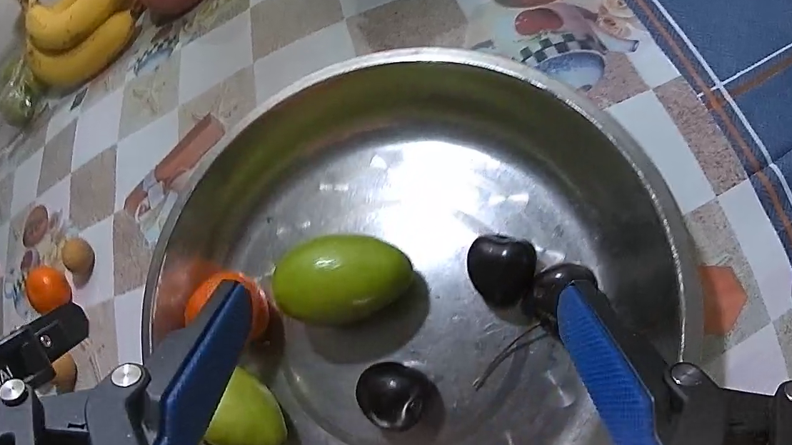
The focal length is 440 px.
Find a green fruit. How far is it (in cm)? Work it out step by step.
Location: (334, 277)
Opposite edges: (342, 234), (342, 323)
Size in pixels = 323 − 234 = 89 px
Physical size ≈ 3.5 cm
Distance = focal length × physical size / size in pixels = 440 × 3.5 / 89 = 17.3 cm
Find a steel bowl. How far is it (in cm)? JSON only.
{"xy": [425, 151], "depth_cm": 20.5}
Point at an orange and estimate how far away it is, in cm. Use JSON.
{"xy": [48, 290], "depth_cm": 22.1}
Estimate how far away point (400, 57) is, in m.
0.20
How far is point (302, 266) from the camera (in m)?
0.17
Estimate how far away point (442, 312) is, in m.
0.17
